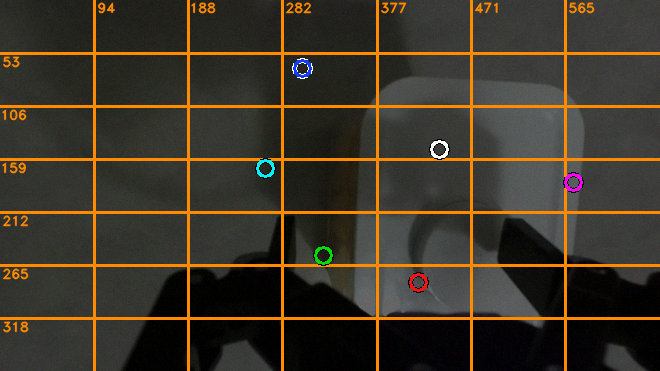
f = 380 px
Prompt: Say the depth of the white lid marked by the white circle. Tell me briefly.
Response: The depth is 175 millimetres.

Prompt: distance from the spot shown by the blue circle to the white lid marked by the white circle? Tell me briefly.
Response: Estimated: 180 millimetres.

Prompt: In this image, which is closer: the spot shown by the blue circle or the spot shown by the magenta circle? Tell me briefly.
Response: Going with the spot shown by the magenta circle.

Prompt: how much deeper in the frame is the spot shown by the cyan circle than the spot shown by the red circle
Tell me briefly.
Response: Something like 144 millimetres.

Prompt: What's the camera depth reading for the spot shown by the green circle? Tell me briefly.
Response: Roughly 340 millimetres.

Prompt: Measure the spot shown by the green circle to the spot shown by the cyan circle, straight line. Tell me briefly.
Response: It's about 94 millimetres.

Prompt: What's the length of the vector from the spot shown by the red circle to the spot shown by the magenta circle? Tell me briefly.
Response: Close to 88 millimetres.

